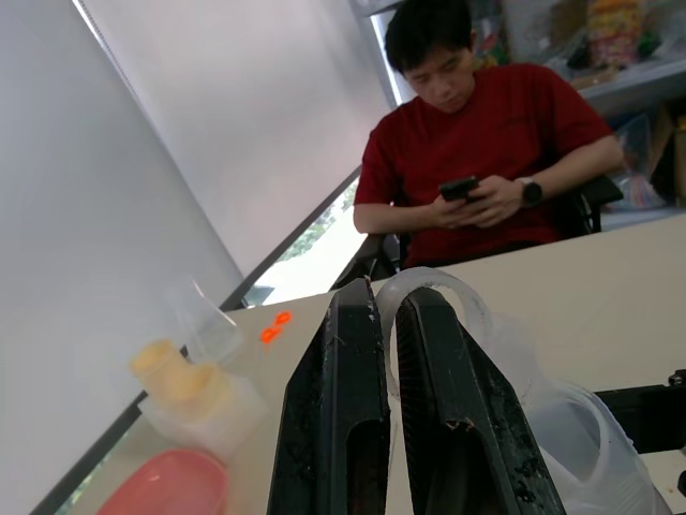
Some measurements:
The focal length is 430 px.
Estimate how far pixel (x=325, y=330) lies from pixel (x=487, y=212) in the physical scene. I need it in cm. Return JSON.
Answer:
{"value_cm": 84.2}
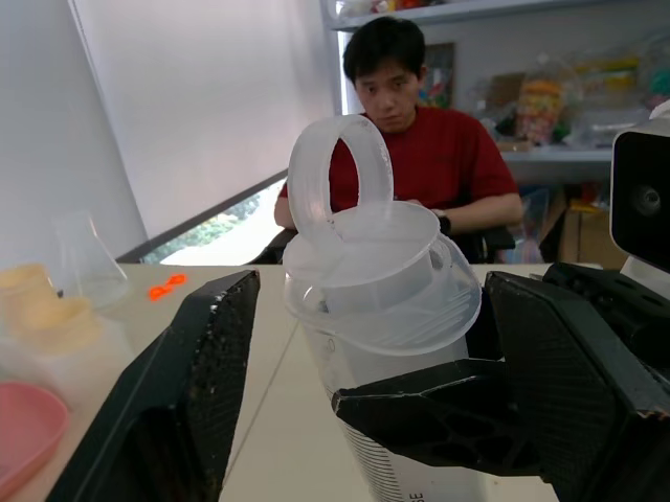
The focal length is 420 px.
Estimate how far pixel (x=371, y=251) lies from pixel (x=513, y=442) in the physical scene. I need it in cm. Return JSON.
Answer:
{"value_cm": 5.6}
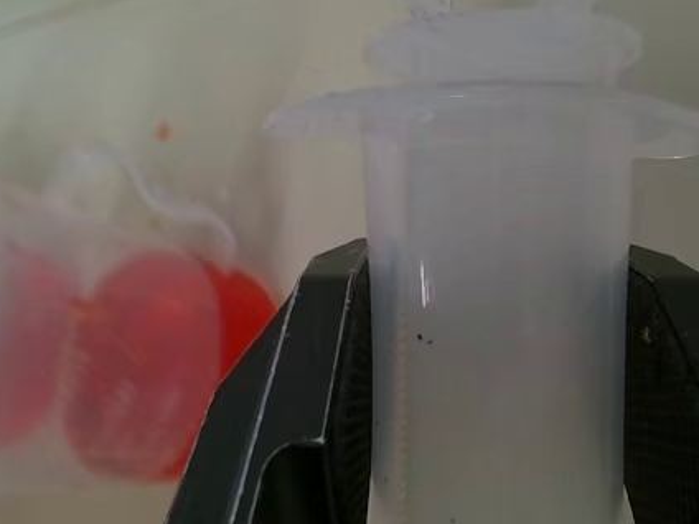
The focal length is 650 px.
Estimate how far pixel (x=604, y=233) lies from pixel (x=386, y=481) in the physical scene. I need it in cm. Return JSON.
Answer:
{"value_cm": 4.1}
